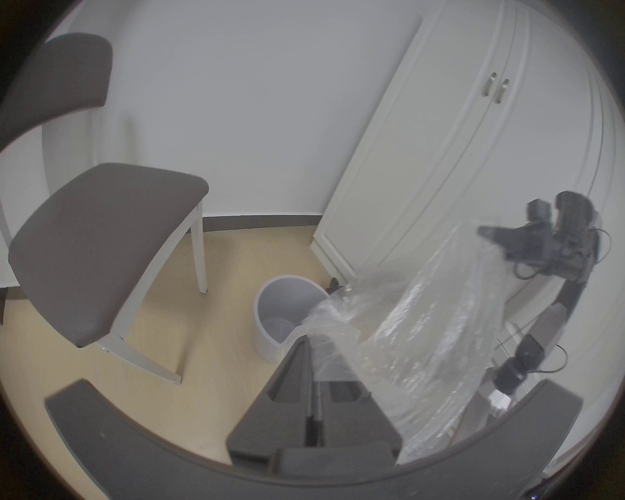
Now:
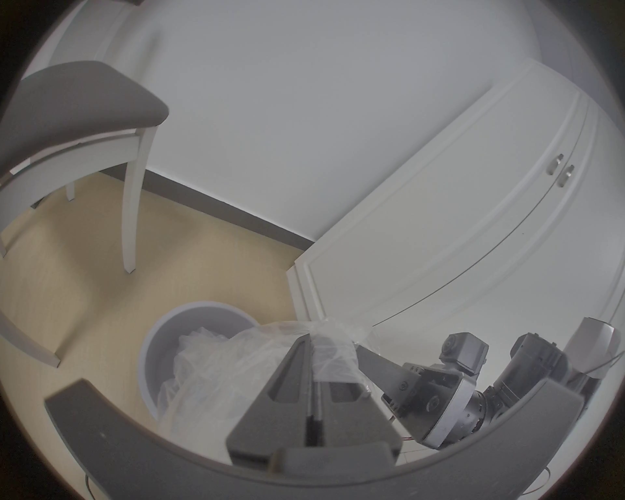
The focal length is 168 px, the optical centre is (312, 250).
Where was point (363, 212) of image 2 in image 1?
[349, 179]
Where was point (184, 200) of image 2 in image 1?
[213, 227]
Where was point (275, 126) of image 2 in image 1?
[257, 145]
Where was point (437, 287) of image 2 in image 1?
[418, 216]
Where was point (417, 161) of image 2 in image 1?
[375, 125]
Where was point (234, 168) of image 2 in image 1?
[241, 187]
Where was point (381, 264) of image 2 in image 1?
[375, 213]
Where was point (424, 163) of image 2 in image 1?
[380, 124]
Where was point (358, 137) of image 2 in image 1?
[322, 122]
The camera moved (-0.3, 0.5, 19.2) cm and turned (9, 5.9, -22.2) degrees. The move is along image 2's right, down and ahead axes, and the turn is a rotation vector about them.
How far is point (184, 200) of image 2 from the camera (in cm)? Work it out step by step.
Match in image 1: (213, 227)
Lens distortion: too large to triangulate
Estimated depth ≈ 58.2 cm
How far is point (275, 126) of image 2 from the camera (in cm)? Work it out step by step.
Match in image 1: (257, 145)
Lens distortion: too large to triangulate
Estimated depth ≈ 49.3 cm
